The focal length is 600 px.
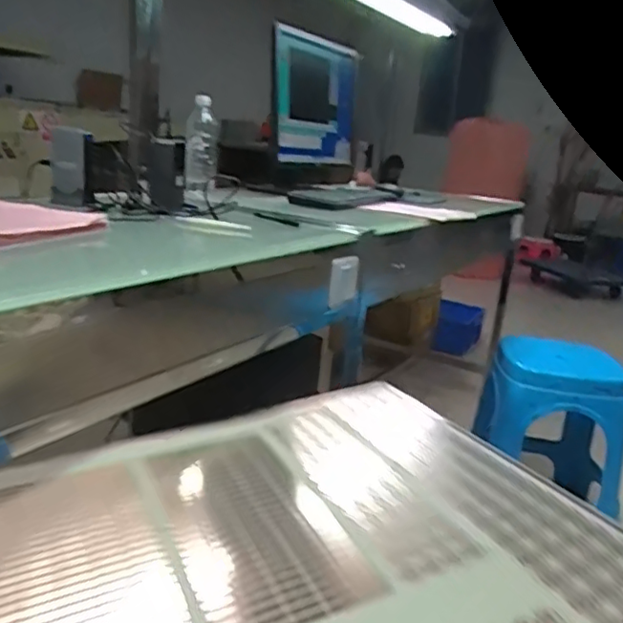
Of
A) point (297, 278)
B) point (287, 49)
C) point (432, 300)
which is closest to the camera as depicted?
point (297, 278)

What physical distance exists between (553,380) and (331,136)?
919mm

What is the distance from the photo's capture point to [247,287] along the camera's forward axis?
85.6cm

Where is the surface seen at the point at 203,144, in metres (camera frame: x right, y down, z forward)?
(-0.262, -0.403, 1.459)

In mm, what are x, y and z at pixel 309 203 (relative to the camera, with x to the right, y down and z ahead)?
(-6, -266, 1478)

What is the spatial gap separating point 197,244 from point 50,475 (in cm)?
52.6

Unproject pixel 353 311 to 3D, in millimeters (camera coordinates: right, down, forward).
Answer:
(85, 1, 1227)

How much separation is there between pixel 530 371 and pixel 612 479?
1.008 ft

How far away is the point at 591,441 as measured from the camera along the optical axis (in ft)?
5.229

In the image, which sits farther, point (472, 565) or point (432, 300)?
point (432, 300)

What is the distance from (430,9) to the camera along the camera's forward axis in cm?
184.2

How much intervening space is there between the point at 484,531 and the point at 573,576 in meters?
0.061

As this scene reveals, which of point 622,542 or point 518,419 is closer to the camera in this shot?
point 622,542

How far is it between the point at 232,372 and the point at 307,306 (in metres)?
0.192

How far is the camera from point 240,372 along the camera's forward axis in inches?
34.60

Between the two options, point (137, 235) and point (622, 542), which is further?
point (137, 235)

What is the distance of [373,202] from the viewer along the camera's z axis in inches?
62.94

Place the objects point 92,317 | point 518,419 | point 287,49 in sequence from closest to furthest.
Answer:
point 92,317
point 518,419
point 287,49

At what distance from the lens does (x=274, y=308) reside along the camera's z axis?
0.921 meters

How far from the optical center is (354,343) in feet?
4.242

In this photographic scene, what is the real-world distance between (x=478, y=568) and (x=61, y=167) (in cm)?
99.6

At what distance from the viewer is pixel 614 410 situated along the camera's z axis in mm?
1326

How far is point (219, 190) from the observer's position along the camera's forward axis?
151.4cm
